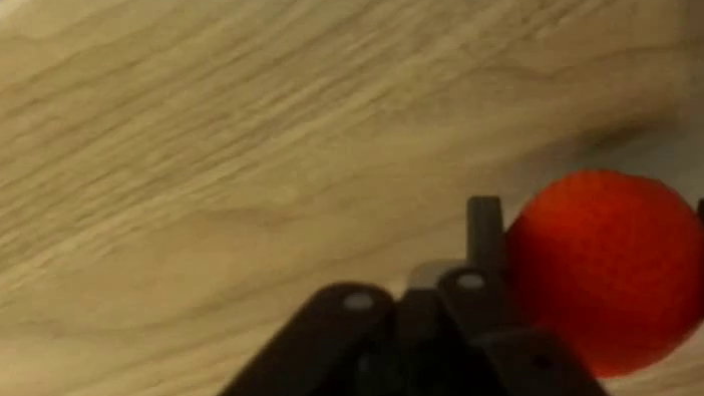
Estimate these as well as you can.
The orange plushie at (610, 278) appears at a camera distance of 13 cm.
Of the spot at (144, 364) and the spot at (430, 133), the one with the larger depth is the spot at (144, 364).
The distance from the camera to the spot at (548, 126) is 19 cm.
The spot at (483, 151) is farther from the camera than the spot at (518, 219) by 5 cm.
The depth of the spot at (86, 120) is 23 cm.
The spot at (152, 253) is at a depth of 25 cm.
